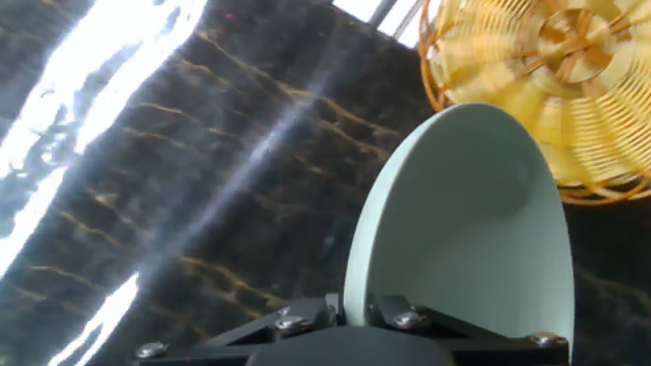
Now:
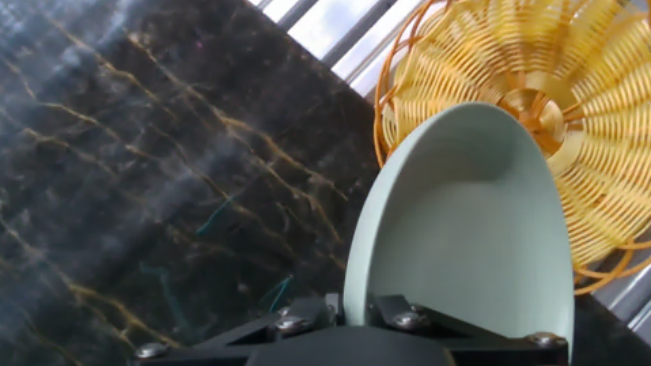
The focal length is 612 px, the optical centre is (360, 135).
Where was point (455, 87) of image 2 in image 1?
[497, 21]
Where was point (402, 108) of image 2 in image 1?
[448, 49]
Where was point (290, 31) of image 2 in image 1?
[335, 2]
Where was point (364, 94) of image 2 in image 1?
[412, 46]
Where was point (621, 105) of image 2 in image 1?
out of view
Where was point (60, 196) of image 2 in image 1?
[161, 182]
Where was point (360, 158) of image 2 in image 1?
[418, 105]
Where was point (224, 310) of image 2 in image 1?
[316, 264]
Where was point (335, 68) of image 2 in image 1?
[381, 26]
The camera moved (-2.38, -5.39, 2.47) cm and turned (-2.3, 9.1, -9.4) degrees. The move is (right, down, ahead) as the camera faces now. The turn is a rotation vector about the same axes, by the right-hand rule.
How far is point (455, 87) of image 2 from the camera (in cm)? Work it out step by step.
Same point in image 1: (497, 21)
Lens distortion: small
Corrected for the turn = (497, 21) rotated by (2.3, -9.1, 9.4) degrees = (417, 14)
Disparity in y = 14 − 87 = -73 px
Pixels from centre = 14 − 135 = -121 px
Depth = (focal length × move down − pixels from centre × move ahead) / disparity = (612 × (-5.39) − (-121) × 2.47) / (-73) = (-3298.68 − (-298.87)) / (-73) = -2999.81 / (-73) = 41.1 cm
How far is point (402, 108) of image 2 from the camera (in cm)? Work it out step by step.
Same point in image 1: (448, 49)
Lens distortion: small
Corrected for the turn = (448, 49) rotated by (2.3, -9.1, 9.4) degrees = (366, 33)
Disparity in y = 33 − 108 = -75 px
Pixels from centre = 33 − 135 = -102 px
Depth = (focal length × move down − pixels from centre × move ahead) / disparity = (612 × (-5.39) − (-102) × 2.47) / (-75) = (-3298.68 − (-251.94)) / (-75) = -3046.74 / (-75) = 40.6 cm
